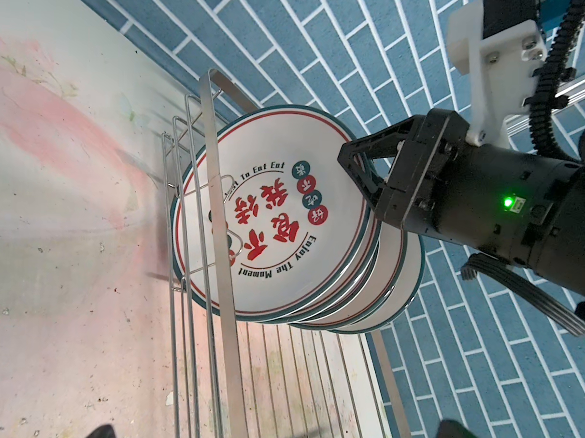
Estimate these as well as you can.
What's the as-the-crow-flies distance from the end plate near x=277, y=232 to the spot at x=132, y=287?
A: 5 inches
B: 8 inches
A
am i right that the spot at x=188, y=184 is further from camera than the spot at x=284, y=282
A: No
B: Yes
B
The spot at x=477, y=328 vs the end plate near x=277, y=232, which is nearer the lens?
A: the spot at x=477, y=328
B: the end plate near x=277, y=232
B
the camera and the spot at x=455, y=124 less than 20 inches apart?
A: No
B: Yes
B
What's the depth to the spot at x=321, y=78?
A: 23 inches
B: 16 inches
A
In this picture, how far from the camera is the spot at x=132, y=287?
A: 7 inches
B: 11 inches
B
Looking at this photo, what's the depth of the spot at x=299, y=99?
A: 240 inches
B: 111 inches
C: 23 inches
D: 51 inches
C
Based on this photo, what's the distance between the spot at x=477, y=328 and the spot at x=284, y=282?
A: 11 inches
B: 23 inches
B
